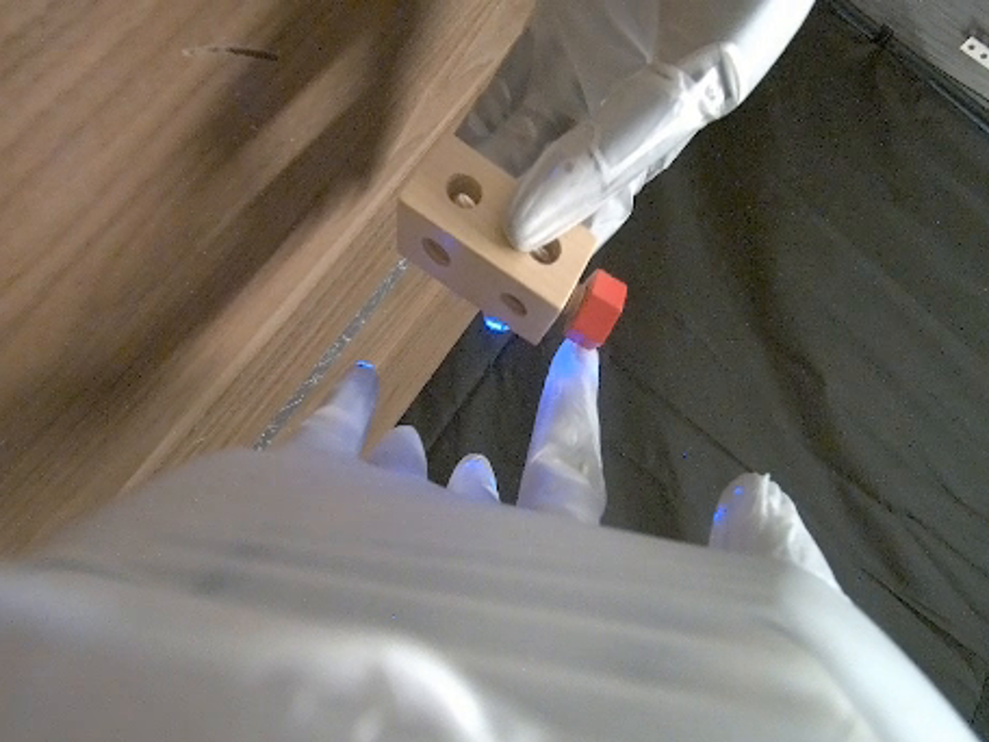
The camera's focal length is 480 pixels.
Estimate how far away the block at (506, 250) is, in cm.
15.3
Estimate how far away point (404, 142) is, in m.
0.28
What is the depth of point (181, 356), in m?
0.22
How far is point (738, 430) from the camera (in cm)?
65.6
